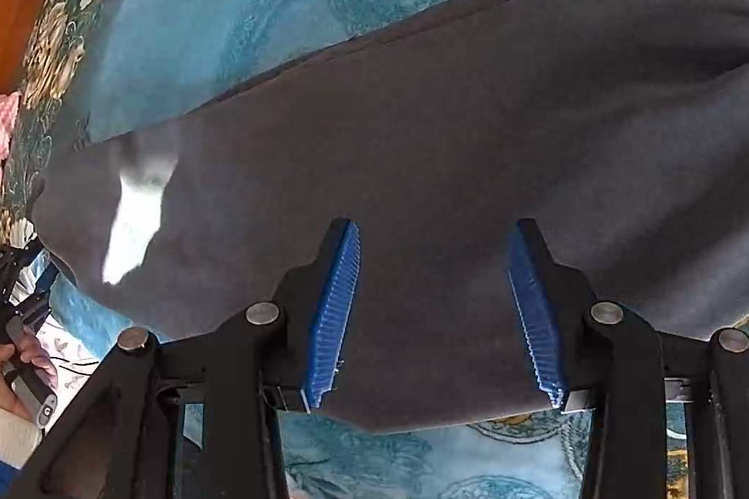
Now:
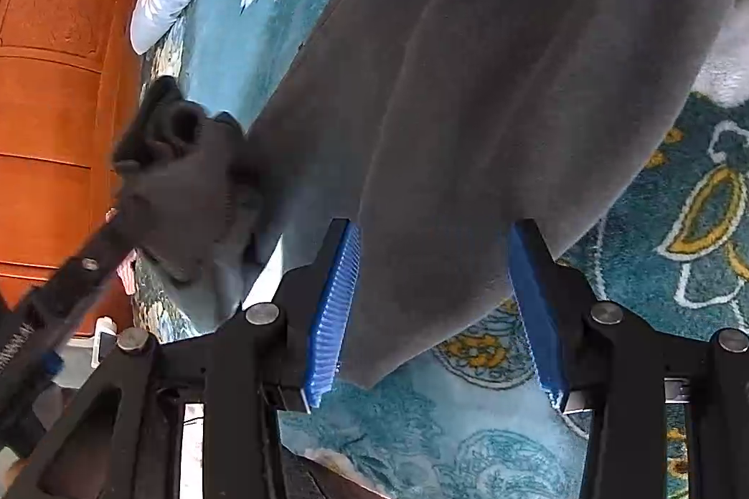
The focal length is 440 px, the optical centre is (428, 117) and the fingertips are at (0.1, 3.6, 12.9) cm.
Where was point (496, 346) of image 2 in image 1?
[523, 409]
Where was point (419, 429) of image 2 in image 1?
[406, 467]
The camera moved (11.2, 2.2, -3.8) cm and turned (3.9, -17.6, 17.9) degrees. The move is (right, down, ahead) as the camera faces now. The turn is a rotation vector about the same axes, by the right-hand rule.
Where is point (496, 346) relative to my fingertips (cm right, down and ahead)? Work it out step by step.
Match in image 1: (523, 409)
Lens distortion: too large to triangulate
Estimated depth ≈ 18.2 cm
Right of the camera ≈ 3.2 cm
Down from the camera ≈ 10.6 cm
From the fingertips = (right, down, depth) − fingertips = (3.2, 10.6, 18.2) − (0.1, 3.6, 12.9) = (3.1, 7.0, 5.3) cm
Between the fingers? no
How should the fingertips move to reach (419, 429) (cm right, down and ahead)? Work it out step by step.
Match in image 1: (406, 467)
Lens distortion: too large to triangulate
Estimated depth ≈ 20.5 cm
Right of the camera ≈ -0.5 cm
Down from the camera ≈ 17.9 cm
From the fingertips = (right, down, depth) − fingertips = (-0.5, 17.9, 20.5) − (0.1, 3.6, 12.9) = (-0.6, 14.3, 7.6) cm
Between the fingers? no
